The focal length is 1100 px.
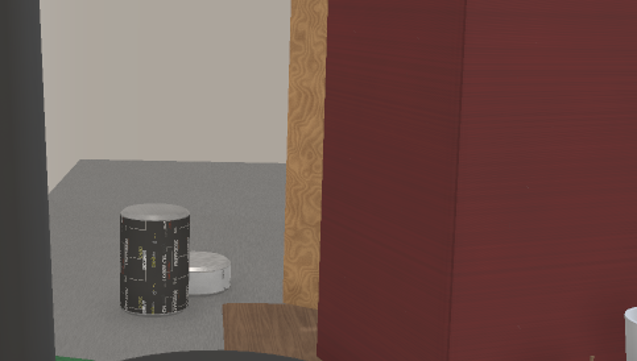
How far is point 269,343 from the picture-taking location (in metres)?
1.091

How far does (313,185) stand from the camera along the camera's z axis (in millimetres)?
1193

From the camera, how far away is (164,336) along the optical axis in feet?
3.618

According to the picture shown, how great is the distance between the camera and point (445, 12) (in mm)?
816

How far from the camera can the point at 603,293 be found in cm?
89.3

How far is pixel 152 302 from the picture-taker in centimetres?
115.8

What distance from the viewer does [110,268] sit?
1362 mm

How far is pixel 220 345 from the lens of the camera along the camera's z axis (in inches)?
42.54

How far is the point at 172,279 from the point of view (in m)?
1.161
